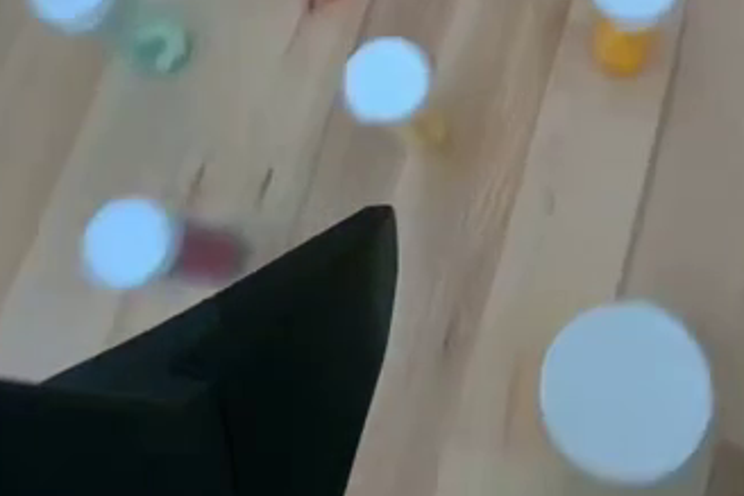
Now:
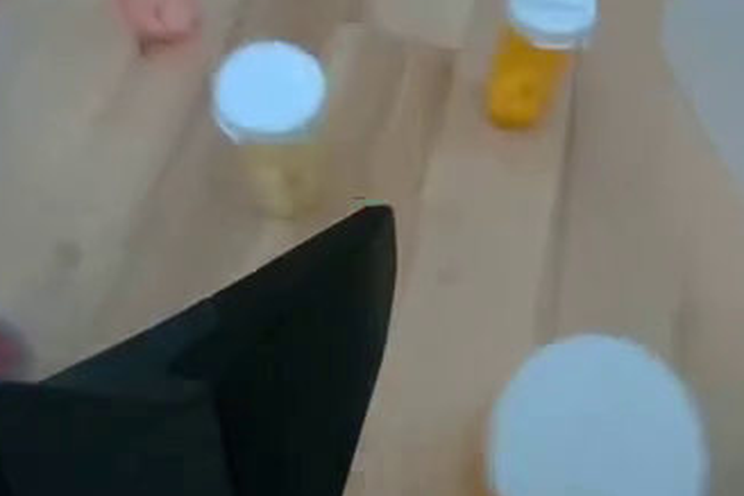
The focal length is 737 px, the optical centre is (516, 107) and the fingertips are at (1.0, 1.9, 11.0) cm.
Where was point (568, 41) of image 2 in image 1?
[648, 23]
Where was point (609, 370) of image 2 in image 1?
[635, 339]
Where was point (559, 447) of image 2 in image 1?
[588, 396]
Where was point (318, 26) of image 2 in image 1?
out of view
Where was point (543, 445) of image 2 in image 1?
[576, 393]
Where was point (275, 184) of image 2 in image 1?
[407, 132]
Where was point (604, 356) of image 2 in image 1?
[633, 327]
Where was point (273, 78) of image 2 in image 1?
[385, 73]
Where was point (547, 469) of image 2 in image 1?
[577, 412]
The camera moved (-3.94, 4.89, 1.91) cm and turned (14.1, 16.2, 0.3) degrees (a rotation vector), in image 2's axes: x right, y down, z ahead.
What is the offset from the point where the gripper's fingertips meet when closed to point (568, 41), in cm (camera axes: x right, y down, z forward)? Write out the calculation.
Match in image 1: (648, 23)
Lens distortion: small
With the camera's turn undone = (648, 23) rotated by (-14.1, -16.2, -0.3) degrees = (437, 206)
Shift in y = 206 - 41 = 165 px
Pixels from centre = 206 - 107 = 99 px
Depth = (focal length * move down - pixels from centre * move ahead) / shift = (737 * 4.89 - 99 * 1.91) / 165 = (3603.93 - 189.09) / 165 = 3414.84 / 165 = 20.7 cm
Right of the camera = (x - centre x) * depth / focal length = (568 - 516) * 20.7 / 737 = 1.5 cm
Down from the camera = (y - centre y) * depth / focal length = (41 - 107) * 20.7 / 737 = -1.9 cm
From the fingertips = (right, down, depth) - fingertips = (1.5, -1.9, 20.7) - (1.0, 1.9, 11.0) = (0.5, -3.8, 9.7) cm
Between the fingers? no
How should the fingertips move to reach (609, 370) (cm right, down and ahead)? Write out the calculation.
Match in image 1: (635, 339)
Lens distortion: small
With the camera's turn undone = (635, 339) rotated by (-14.1, -16.2, -0.3) degrees = (428, 558)
Shift in y = 558 - 370 = 188 px
Pixels from centre = 558 - 107 = 451 px
Depth = (focal length * move down - pixels from centre * move ahead) / shift = (737 * 4.89 - 451 * 1.91) / 188 = (3603.93 - 861.41) / 188 = 2742.52 / 188 = 14.6 cm
Right of the camera = (x - centre x) * depth / focal length = (609 - 516) * 14.6 / 737 = 1.8 cm
Down from the camera = (y - centre y) * depth / focal length = (370 - 107) * 14.6 / 737 = 5.2 cm
From the fingertips = (right, down, depth) - fingertips = (1.8, 5.2, 14.6) - (1.0, 1.9, 11.0) = (0.8, 3.3, 3.6) cm
Between the fingers? no
